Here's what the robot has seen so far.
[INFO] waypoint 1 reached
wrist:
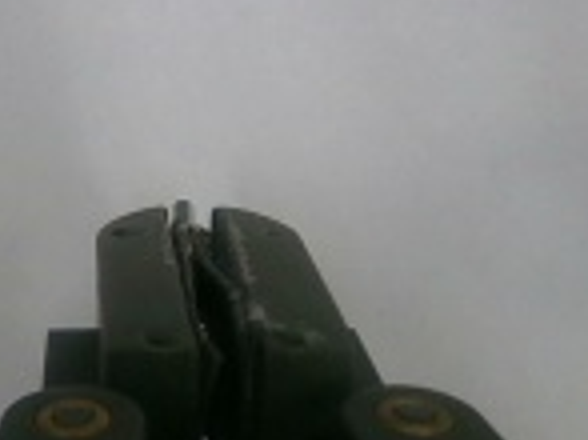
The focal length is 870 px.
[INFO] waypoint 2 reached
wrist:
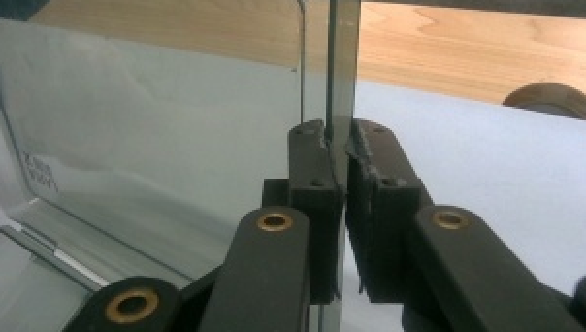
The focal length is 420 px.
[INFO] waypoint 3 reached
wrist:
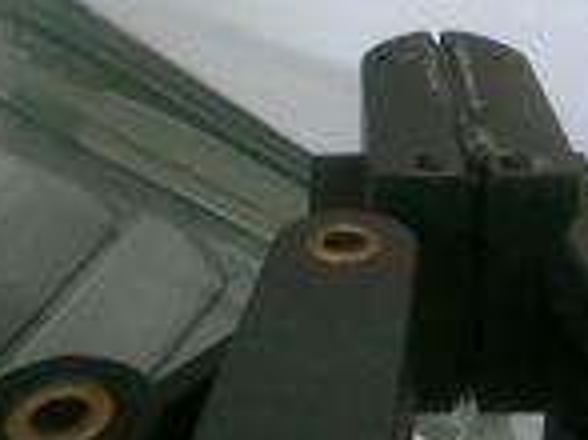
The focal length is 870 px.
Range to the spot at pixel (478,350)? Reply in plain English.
About 8.8 centimetres.
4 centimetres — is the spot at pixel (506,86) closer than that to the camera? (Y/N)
N.
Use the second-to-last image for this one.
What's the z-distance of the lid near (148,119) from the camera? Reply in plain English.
17.0 centimetres, roughly.
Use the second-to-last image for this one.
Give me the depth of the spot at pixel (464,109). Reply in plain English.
22.7 centimetres, roughly.
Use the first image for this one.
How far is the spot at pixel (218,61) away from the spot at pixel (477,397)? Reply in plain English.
roughly 6.2 centimetres
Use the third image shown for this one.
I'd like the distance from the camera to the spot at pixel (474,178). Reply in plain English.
About 8.5 centimetres.
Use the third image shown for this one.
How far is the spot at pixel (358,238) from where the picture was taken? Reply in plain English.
Somewhere near 7.9 centimetres.
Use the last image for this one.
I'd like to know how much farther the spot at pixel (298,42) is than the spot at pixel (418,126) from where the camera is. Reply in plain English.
I'd say 21.0 centimetres.
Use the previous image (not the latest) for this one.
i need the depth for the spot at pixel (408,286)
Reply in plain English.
Maybe 7.6 centimetres.
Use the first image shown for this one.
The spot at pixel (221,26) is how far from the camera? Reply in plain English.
That's 13.4 centimetres.
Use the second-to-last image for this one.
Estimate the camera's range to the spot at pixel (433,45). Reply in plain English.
Depth: 29.1 centimetres.
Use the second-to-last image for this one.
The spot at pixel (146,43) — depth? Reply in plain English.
Around 15.6 centimetres.
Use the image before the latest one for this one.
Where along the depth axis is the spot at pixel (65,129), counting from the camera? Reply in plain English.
Depth: 19.6 centimetres.
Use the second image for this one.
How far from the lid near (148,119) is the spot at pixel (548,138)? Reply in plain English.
Roughly 18.6 centimetres.
